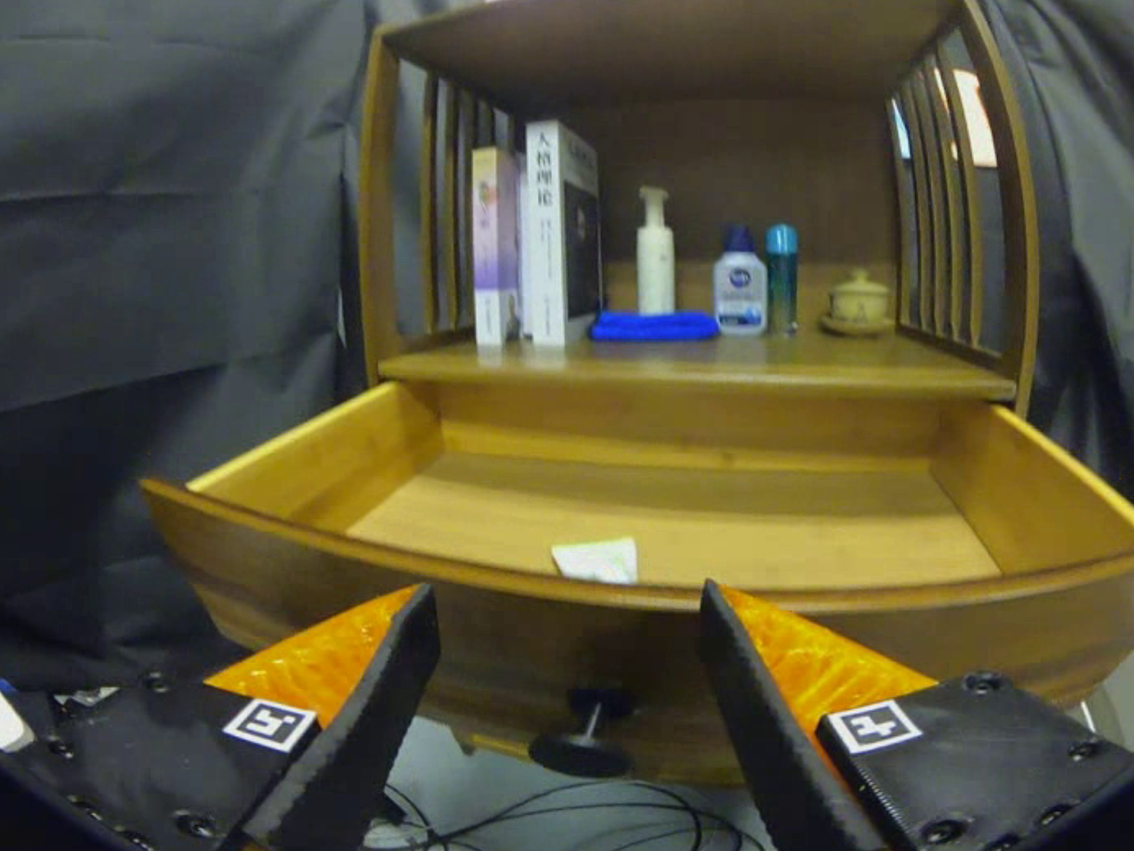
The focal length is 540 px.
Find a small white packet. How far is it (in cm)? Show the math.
Position in the image: (596, 560)
Edges: (557, 564), (637, 560)
Span in the image = √((637 - 557)² + (564 - 560)²) = 80 px
Real span ≈ 5.0 cm
Distance from the camera = focal length · real span / span in the image = 540 · 5.0 / 80 = 33.8 cm
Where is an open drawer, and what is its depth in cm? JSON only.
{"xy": [668, 517], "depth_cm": 38.2}
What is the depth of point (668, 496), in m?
0.42
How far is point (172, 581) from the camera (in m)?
0.64
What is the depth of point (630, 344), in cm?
53.0
